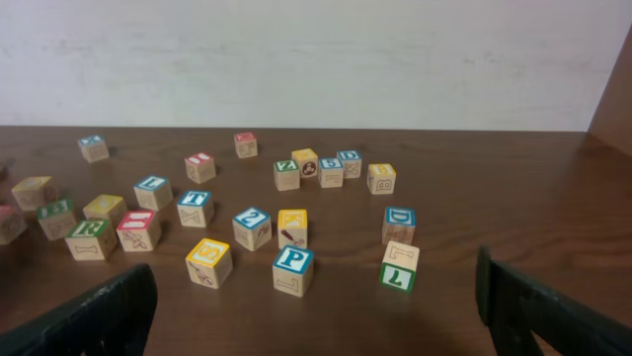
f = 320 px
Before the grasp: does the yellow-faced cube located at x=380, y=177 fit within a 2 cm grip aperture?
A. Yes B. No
B. No

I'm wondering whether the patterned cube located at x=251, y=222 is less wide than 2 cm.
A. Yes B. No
B. No

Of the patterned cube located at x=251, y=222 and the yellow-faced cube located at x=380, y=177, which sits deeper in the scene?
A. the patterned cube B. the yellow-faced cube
B. the yellow-faced cube

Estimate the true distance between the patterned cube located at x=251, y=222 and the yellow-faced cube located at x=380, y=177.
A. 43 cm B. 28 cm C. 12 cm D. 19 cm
D. 19 cm

